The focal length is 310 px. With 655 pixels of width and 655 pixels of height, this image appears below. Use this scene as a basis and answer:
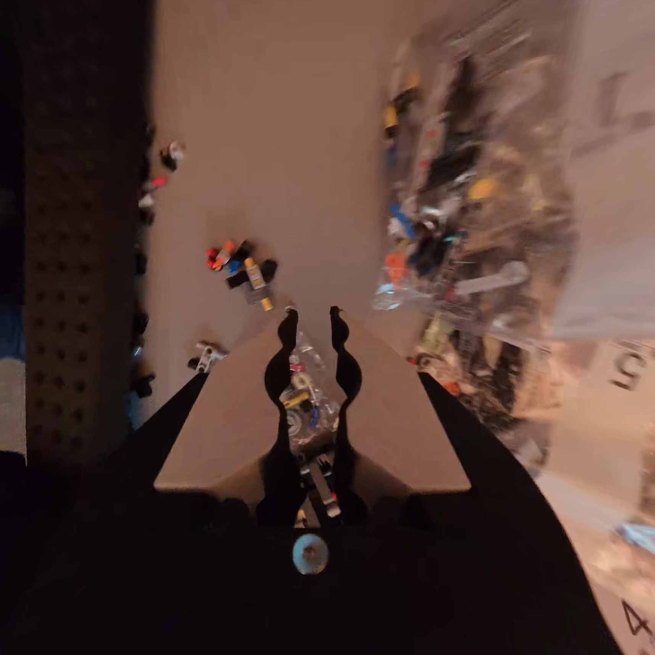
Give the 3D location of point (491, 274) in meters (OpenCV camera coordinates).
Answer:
(0.082, -0.026, 0.161)

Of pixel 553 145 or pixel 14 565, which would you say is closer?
pixel 553 145

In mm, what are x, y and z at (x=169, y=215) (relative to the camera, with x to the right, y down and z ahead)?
(-123, -85, 236)

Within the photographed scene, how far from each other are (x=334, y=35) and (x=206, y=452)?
11.01 inches

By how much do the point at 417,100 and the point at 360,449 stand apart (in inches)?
8.62

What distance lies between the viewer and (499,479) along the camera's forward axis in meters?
0.065

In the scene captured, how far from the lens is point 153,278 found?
0.782ft

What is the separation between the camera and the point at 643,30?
0.104m

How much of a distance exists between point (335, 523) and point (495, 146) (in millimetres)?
246

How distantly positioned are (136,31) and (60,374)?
0.254 metres

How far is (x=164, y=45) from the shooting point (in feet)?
0.770

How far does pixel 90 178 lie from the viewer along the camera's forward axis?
0.216 meters

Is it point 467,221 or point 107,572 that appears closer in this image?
point 107,572

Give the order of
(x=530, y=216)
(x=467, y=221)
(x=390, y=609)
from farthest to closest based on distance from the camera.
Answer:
(x=467, y=221) > (x=530, y=216) > (x=390, y=609)

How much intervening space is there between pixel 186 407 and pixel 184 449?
0.045ft

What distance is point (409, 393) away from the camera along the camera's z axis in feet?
0.286

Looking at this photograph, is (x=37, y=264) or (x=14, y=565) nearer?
(x=14, y=565)

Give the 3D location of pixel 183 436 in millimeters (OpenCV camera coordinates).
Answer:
(-35, 26, 71)

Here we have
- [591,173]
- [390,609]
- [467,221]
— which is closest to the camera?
[390,609]

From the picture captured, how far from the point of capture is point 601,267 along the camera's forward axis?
109mm

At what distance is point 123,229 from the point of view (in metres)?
0.220

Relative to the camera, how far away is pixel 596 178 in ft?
0.375

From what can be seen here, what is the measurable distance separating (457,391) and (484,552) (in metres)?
0.167
